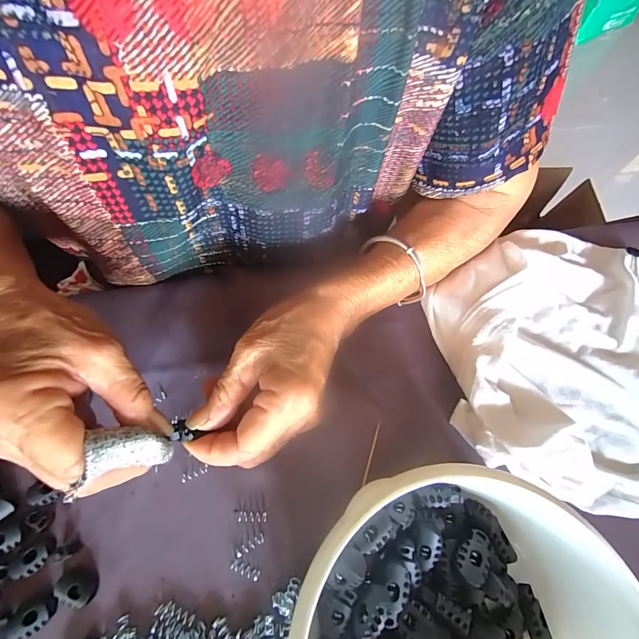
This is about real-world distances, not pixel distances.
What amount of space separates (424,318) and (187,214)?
195 millimetres

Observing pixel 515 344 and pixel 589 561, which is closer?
pixel 589 561

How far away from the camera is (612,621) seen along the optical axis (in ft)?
0.537

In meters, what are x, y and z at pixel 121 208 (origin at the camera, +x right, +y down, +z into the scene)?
(-0.120, -0.068, 0.206)

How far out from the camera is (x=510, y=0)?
0.520ft

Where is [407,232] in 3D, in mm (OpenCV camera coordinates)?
(67, -67, 259)

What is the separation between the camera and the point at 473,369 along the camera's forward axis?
0.776 ft

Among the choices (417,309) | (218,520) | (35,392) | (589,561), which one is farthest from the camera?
(417,309)

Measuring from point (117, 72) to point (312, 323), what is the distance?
15.0cm

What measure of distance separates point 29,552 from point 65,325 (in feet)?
0.487

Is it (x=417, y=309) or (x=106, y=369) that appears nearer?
(x=106, y=369)

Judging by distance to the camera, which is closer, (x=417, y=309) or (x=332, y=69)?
(x=332, y=69)

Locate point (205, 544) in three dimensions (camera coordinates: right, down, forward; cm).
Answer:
(-7.3, 14.4, 21.7)

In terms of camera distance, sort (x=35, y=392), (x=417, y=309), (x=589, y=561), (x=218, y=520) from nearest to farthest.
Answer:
(x=35, y=392), (x=589, y=561), (x=218, y=520), (x=417, y=309)

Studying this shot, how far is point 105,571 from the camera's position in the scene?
21.0 cm

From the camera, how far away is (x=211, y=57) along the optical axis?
14.9 centimetres

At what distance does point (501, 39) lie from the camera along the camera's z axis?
0.566ft

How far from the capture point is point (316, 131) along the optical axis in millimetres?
190

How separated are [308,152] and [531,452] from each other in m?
0.228

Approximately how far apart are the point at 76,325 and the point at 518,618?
0.297 meters

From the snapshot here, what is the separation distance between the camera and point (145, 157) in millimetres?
179

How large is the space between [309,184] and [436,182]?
0.336 feet

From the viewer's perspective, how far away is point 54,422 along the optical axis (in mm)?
148
